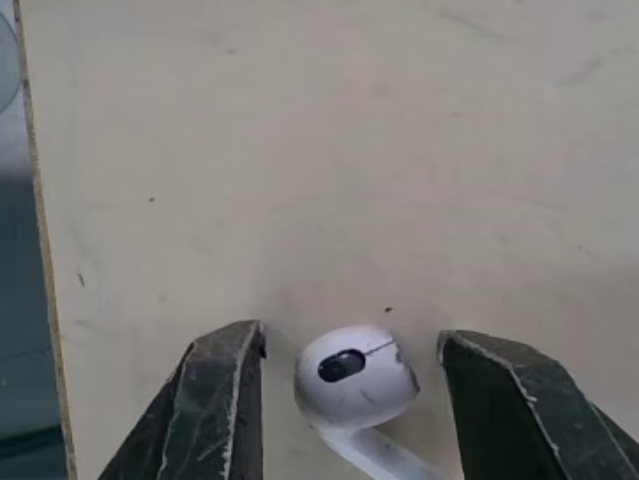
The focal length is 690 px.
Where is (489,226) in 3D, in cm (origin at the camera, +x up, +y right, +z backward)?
(0.2, 2.7, -10.9)

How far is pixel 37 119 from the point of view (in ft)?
0.368

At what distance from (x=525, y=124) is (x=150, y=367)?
0.232 ft

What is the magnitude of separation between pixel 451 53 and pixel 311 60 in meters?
0.022

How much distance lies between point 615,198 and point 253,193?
0.182ft

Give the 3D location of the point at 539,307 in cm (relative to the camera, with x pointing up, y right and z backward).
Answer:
(-1.1, 3.4, -10.8)

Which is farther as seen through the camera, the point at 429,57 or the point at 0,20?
the point at 0,20

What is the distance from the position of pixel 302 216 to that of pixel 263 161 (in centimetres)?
1.0

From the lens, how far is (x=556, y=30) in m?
0.107

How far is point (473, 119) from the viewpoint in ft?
0.359

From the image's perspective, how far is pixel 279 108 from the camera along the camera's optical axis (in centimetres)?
10.9

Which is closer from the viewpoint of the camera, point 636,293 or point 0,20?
point 636,293

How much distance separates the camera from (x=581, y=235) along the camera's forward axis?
0.107 m

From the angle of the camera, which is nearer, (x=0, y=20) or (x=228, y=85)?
(x=228, y=85)

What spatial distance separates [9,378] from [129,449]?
0.868 metres

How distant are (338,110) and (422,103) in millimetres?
13

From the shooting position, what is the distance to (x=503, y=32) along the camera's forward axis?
10.9 centimetres

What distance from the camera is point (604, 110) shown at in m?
0.106

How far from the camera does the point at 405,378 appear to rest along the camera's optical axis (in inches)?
4.02

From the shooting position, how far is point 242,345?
8.7 centimetres

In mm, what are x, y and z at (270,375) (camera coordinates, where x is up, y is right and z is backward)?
(-22, -8, -111)
